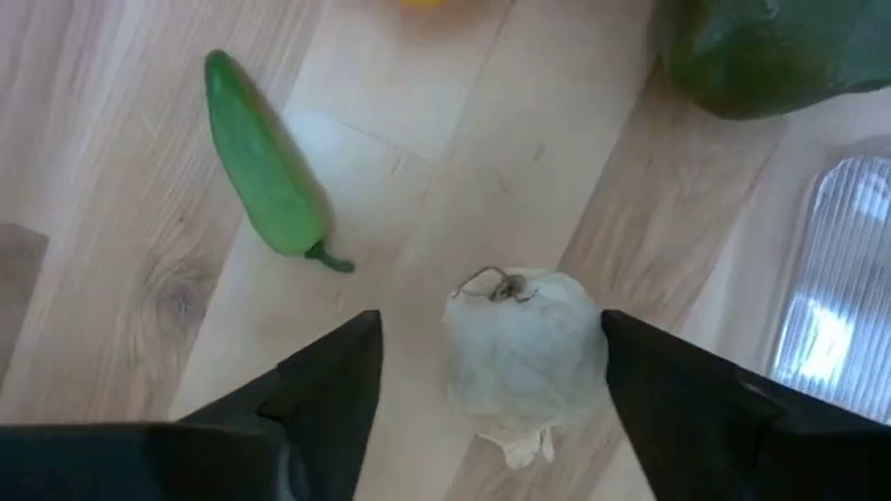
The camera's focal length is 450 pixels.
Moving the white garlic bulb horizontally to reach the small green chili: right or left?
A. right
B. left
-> B.
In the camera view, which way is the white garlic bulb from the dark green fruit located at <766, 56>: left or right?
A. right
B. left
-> B.
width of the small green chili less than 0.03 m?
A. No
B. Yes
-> B.
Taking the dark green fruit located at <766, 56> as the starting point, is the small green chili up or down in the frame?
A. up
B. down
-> B.
